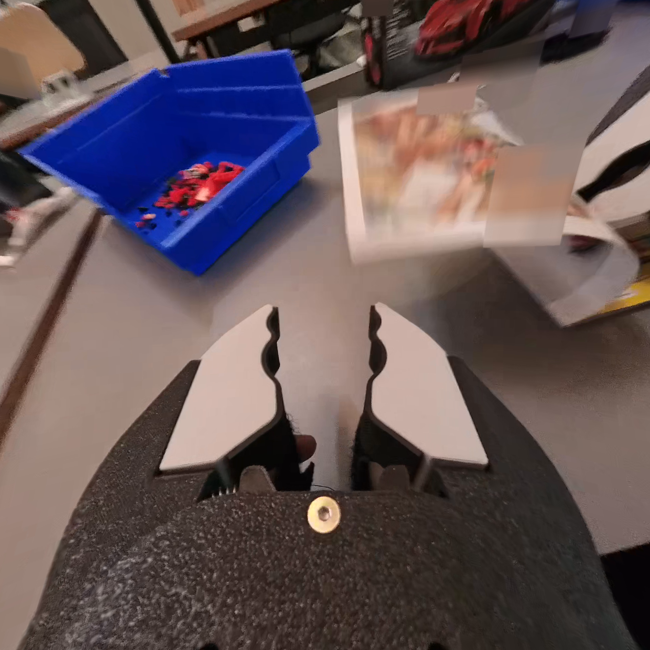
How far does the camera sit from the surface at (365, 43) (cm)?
About 41.4 centimeters from the camera.
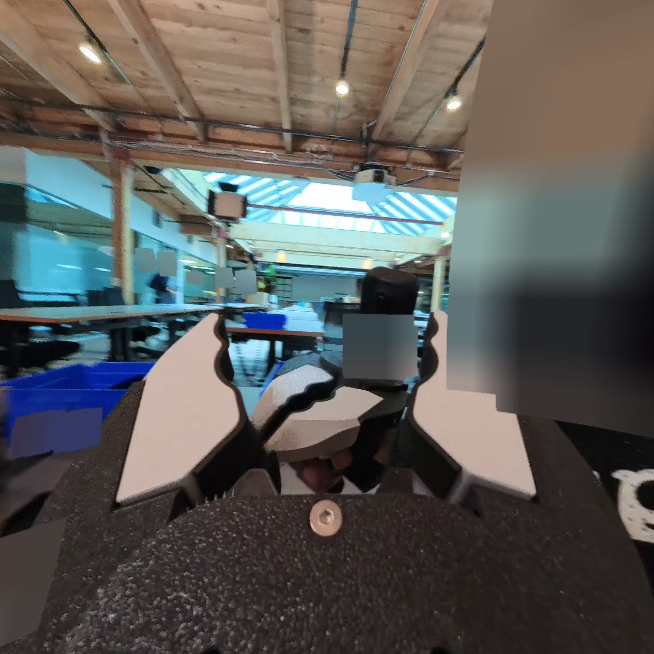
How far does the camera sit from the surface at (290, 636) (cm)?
About 3.8 centimeters from the camera.
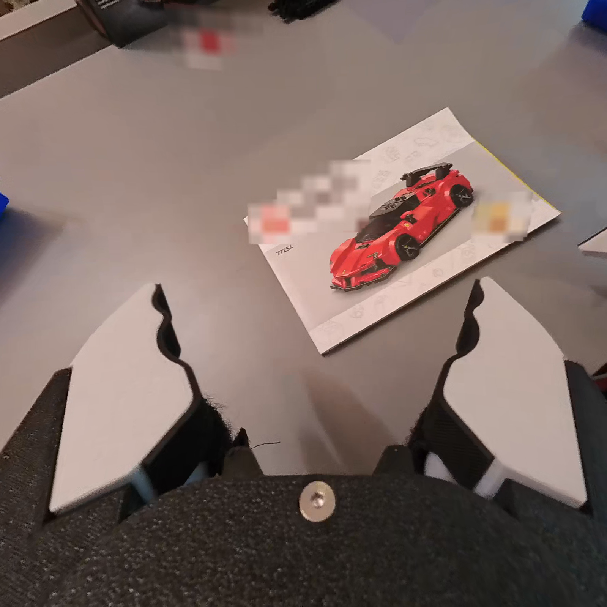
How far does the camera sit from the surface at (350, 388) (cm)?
About 19.2 centimeters from the camera.
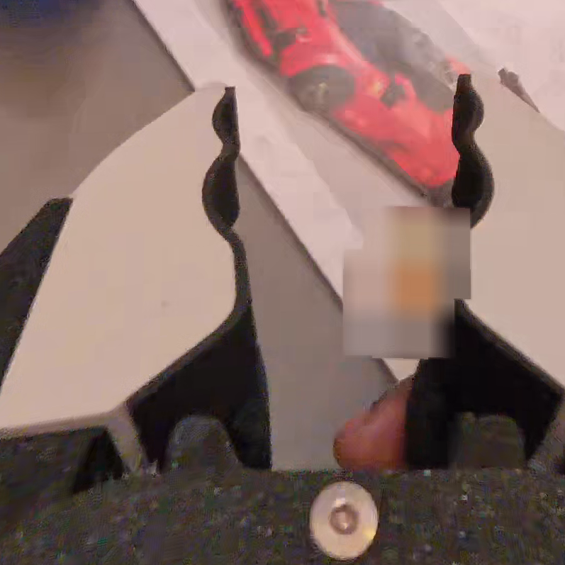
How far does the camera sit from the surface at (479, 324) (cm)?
About 7.2 centimeters from the camera.
